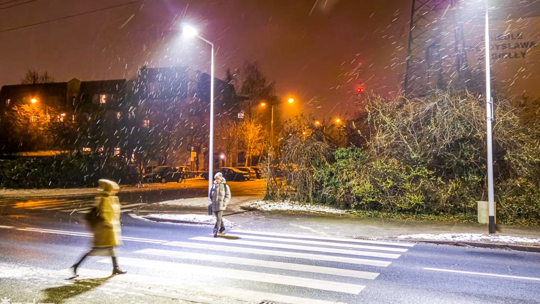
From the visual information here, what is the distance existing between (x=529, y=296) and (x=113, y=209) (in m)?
6.36

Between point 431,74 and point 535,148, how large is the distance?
38.4 feet

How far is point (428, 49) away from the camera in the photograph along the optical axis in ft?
87.4

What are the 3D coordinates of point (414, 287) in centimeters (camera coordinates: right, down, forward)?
(223, 209, 636)

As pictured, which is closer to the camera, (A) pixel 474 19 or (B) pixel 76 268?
(B) pixel 76 268

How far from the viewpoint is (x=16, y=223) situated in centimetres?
1392

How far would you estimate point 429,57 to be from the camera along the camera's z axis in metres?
26.4

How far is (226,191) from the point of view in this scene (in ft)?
36.5

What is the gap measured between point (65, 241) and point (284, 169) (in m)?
10.6

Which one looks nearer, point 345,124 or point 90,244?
point 90,244

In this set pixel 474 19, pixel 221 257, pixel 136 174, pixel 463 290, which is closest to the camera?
pixel 463 290

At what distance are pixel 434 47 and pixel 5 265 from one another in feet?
85.4

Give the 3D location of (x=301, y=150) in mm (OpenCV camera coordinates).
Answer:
(1452, -79, 18781)

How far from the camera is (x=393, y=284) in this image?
6547mm

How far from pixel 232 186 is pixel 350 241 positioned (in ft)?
82.6

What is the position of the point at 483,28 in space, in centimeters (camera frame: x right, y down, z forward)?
(1167, -676, 2252)

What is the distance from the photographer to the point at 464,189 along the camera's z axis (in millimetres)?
14977

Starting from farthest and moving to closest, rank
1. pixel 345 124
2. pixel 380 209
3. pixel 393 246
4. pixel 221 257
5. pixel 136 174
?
pixel 136 174 > pixel 345 124 > pixel 380 209 > pixel 393 246 > pixel 221 257

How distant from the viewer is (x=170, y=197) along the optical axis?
2486cm

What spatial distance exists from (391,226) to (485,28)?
21.3 ft

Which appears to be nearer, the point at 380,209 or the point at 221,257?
the point at 221,257

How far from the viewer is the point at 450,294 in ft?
19.6

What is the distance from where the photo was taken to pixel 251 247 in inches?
377
